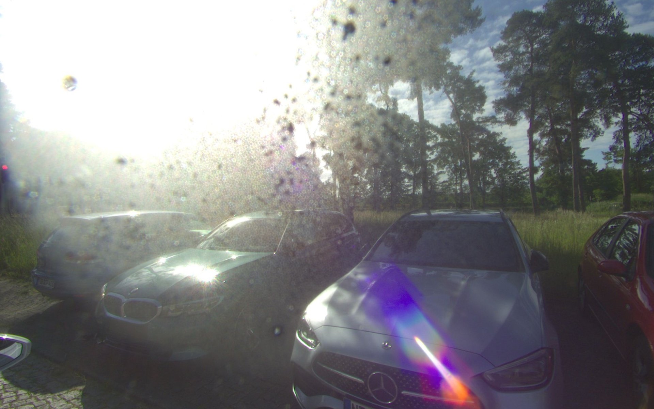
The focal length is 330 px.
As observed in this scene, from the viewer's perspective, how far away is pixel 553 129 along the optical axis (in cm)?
3903

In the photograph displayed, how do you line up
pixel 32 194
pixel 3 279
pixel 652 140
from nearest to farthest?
pixel 3 279 → pixel 652 140 → pixel 32 194

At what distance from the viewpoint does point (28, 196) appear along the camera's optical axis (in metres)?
66.4

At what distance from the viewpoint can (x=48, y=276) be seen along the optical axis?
4797 millimetres

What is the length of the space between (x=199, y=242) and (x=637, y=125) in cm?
4903

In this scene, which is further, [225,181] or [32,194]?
[32,194]

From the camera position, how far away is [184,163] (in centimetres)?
2693

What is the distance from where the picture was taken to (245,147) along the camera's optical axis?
344 inches

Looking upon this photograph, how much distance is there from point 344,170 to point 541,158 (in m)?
45.3

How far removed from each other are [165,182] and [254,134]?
28.6 m

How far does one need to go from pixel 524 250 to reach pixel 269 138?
7.20 meters

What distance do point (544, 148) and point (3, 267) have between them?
54.8 meters

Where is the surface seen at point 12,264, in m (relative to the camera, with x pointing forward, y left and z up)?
(7.64, 7.19, -1.18)

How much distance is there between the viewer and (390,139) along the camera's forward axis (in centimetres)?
1207

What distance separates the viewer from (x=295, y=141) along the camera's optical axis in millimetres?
26529

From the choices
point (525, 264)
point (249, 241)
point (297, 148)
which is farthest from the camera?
point (297, 148)

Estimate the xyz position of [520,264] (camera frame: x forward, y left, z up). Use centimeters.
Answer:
(300, -173, -47)

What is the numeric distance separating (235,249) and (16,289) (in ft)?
15.4

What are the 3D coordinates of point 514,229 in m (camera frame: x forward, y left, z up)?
(3.30, -1.85, -0.18)

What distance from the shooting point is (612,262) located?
302cm

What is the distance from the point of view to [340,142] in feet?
30.8

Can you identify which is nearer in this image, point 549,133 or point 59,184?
point 549,133

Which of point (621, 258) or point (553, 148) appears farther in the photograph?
point (553, 148)
